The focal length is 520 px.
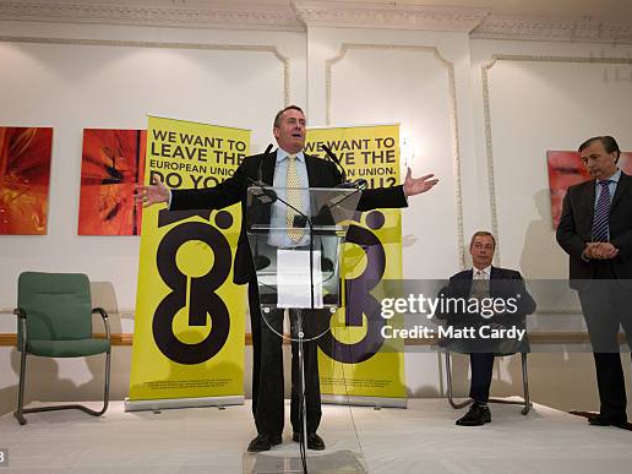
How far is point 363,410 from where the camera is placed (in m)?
3.77

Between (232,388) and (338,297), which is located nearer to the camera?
(338,297)

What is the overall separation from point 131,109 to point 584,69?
4469 mm

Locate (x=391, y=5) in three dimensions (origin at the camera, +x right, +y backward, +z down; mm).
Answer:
(710, -4917, -2188)

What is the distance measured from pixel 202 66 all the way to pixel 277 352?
3.33 meters

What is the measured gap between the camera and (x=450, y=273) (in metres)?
4.68

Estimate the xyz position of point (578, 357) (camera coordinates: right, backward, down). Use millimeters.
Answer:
(2394, -4801, 1095)

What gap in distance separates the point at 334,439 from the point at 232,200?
1402mm

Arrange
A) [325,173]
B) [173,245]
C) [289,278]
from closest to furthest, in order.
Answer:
[289,278] → [325,173] → [173,245]

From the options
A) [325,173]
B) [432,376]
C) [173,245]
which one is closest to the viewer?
[325,173]

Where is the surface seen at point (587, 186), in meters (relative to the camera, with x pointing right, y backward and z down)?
(1.83, -3.55, -0.34)

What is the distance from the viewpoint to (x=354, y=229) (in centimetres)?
400

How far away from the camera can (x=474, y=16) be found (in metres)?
5.05

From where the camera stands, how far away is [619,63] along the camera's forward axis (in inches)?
211

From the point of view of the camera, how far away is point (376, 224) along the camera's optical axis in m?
4.05

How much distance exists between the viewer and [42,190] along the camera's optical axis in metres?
4.47

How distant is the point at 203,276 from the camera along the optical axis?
388 cm

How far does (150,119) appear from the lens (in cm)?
387

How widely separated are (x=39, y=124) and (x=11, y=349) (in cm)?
199

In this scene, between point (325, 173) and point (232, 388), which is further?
point (232, 388)

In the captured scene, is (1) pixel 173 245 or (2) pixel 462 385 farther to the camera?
(2) pixel 462 385

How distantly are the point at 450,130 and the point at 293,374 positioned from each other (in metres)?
3.36

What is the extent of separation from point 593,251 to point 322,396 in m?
2.13
